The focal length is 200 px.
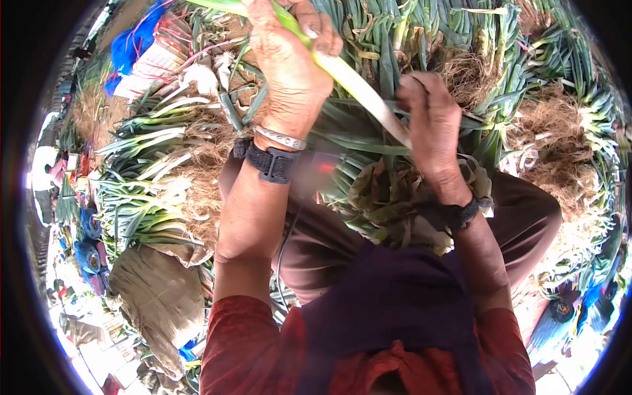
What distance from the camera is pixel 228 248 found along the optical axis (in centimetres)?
22.6

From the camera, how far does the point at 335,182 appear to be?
58.9 centimetres

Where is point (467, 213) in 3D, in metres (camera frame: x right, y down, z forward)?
(0.163, 0.019, 0.210)

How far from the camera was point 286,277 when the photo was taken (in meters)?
0.329

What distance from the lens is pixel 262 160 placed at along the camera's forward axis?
0.186 m

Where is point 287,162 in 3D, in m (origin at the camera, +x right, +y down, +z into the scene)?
(-0.046, -0.035, 0.193)

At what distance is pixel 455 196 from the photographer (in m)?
0.204

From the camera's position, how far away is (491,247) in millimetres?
212

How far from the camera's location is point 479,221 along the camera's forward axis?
21.2 cm

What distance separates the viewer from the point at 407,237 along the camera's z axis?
19.88 inches

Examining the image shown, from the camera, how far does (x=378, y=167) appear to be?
525 millimetres

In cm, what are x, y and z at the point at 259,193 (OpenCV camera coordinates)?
(-7.8, -0.5, 20.3)
